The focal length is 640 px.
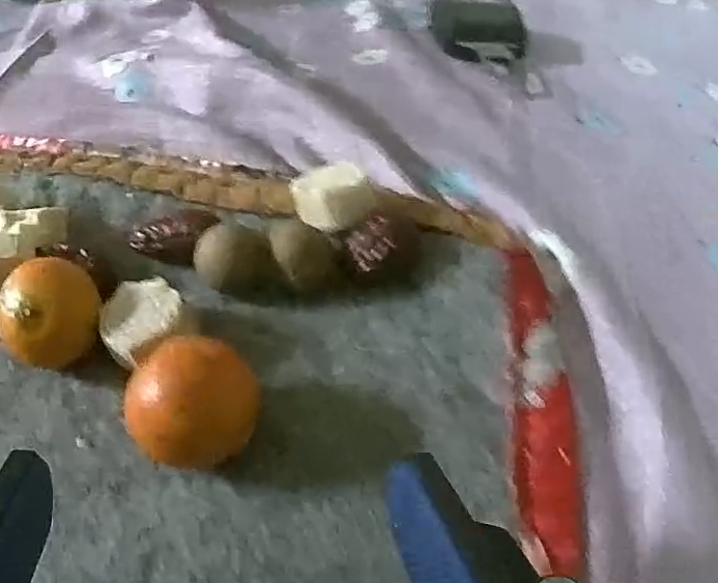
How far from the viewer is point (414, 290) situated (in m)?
0.21

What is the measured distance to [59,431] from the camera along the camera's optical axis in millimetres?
168

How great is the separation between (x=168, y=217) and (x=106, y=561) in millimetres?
118

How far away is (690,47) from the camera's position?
0.37 metres

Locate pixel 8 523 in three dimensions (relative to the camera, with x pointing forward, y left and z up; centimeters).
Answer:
(8.0, 5.0, -3.5)

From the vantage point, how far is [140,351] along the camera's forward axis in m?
0.17

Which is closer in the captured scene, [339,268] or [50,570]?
[50,570]

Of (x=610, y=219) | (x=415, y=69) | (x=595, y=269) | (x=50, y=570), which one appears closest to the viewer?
(x=50, y=570)

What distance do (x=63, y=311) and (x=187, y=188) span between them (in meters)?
0.08

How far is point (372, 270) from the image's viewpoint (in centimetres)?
20.5

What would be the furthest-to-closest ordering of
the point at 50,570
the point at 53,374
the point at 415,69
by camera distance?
the point at 415,69 → the point at 53,374 → the point at 50,570

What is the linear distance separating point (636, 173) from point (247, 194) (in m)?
0.18

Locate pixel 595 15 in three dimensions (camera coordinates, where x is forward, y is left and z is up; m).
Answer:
(0.400, -0.175, 0.190)

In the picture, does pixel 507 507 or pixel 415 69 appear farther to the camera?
pixel 415 69

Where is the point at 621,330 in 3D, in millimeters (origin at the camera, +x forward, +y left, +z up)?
(206, -91, -13)

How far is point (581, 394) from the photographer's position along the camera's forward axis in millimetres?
186

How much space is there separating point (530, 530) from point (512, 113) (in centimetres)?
21.0

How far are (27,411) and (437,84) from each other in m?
0.25

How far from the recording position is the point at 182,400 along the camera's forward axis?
147mm

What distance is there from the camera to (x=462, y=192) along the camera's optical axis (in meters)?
0.26

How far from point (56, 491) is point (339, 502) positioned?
78 mm

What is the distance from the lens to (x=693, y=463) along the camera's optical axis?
0.570 feet

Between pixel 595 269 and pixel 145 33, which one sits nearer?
pixel 595 269
